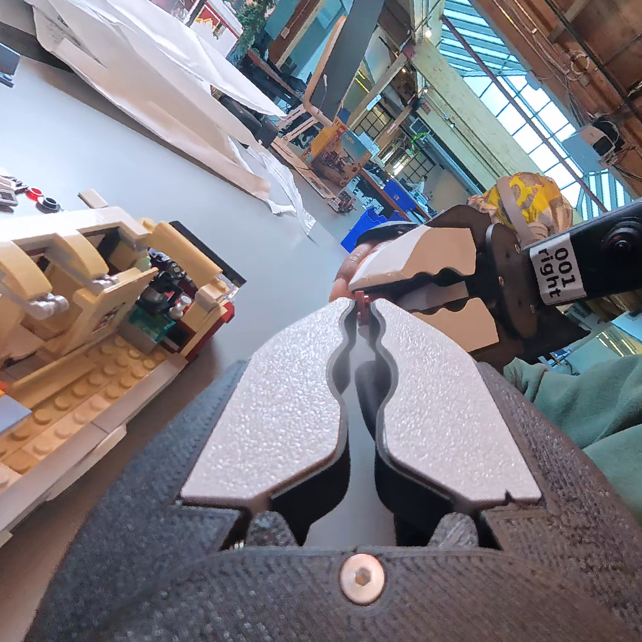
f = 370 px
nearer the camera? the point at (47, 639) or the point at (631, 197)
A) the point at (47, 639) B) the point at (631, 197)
A) the point at (47, 639)
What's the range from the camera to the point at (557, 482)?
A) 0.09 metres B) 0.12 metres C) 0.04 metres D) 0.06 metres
D) 0.06 metres
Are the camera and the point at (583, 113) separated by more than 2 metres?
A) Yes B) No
A) Yes
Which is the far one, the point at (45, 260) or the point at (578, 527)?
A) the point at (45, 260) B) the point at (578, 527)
A) the point at (45, 260)
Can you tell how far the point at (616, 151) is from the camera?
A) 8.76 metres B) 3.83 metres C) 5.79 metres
B) 3.83 metres
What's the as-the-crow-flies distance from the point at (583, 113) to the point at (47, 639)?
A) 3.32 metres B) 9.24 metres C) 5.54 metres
C) 5.54 metres
